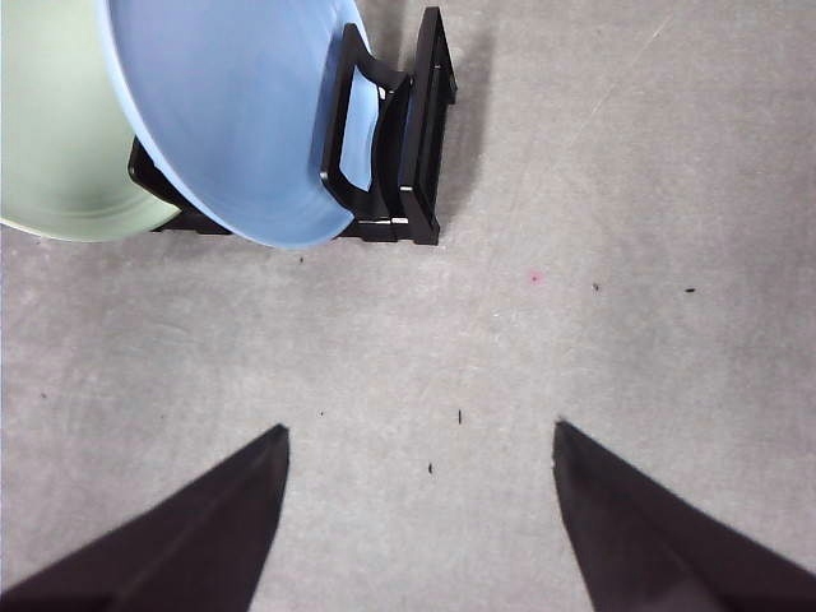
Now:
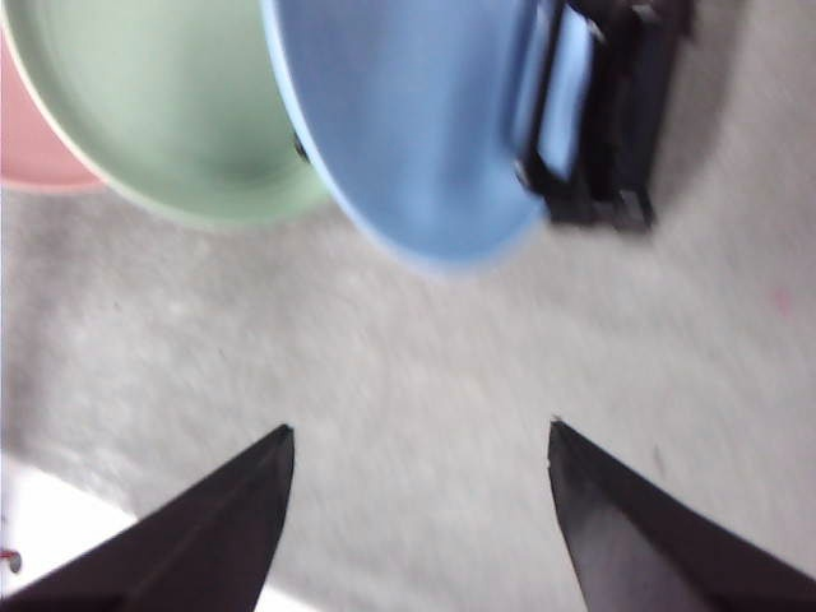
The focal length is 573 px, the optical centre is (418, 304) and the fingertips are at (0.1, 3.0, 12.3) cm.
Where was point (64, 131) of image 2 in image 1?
out of view
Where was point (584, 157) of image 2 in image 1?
[381, 183]
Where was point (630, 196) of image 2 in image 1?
[415, 205]
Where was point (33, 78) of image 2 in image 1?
out of view
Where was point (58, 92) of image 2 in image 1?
out of view
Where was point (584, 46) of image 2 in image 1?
[375, 103]
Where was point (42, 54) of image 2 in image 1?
out of view
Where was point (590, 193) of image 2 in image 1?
[389, 211]
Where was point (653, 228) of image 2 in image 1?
[440, 239]
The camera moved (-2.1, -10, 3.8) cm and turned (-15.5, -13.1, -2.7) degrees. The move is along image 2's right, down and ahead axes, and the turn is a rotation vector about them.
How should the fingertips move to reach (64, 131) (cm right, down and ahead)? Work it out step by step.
Match in image 1: out of view, so can't triangulate
Estimated depth ~ 26.2 cm
Right of the camera = (x - centre x) * depth / focal length = (64 - 418) * 26.2 / 573 = -16.2 cm
Down from the camera = (y - centre y) * depth / focal length = (131 - 304) * 26.2 / 573 = -7.9 cm
Offset = (right, down, depth) - fingertips = (-16.2, -7.9, 26.2) - (0.1, 3.0, 12.3) = (-16.3, -10.9, 13.9) cm
Would closing now pinch that exact spot? no
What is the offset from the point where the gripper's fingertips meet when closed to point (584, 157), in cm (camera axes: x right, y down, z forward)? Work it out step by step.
Match in image 1: (381, 183)
Lens distortion: small
Corrected for the turn = (381, 183) rotated by (15.5, 13.1, 2.7) degrees = (527, 5)
Shift in y = 5 - 157 = -152 px
Pixels from centre = 5 - 304 = -299 px
Depth = (focal length * move down - pixels from centre * move ahead) / shift = (573 * (-10) - (-299) * 3.8) / (-152) = (-5730 - (-1136.2)) / (-152) = -4593.8 / (-152) = 30.2 cm
Right of the camera = (x - centre x) * depth / focal length = (584 - 418) * 30.2 / 573 = 8.7 cm
Down from the camera = (y - centre y) * depth / focal length = (157 - 304) * 30.2 / 573 = -7.7 cm
Offset = (right, down, depth) - fingertips = (8.7, -7.7, 30.2) - (0.1, 3.0, 12.3) = (8.6, -10.7, 17.9) cm
Would closing now pinch that exact spot? no
